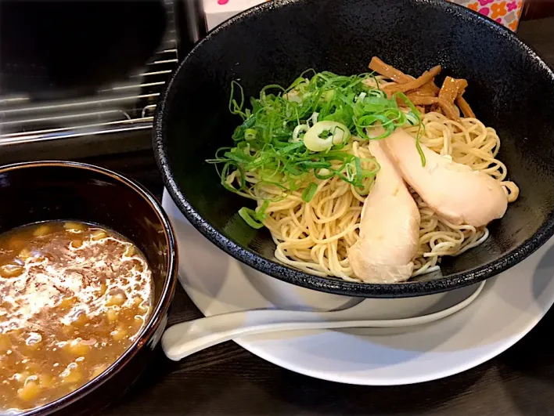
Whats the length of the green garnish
11.6 centimetres.

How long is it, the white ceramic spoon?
16.0 centimetres.

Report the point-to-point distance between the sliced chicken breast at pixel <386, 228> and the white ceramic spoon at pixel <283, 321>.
7.2 centimetres.

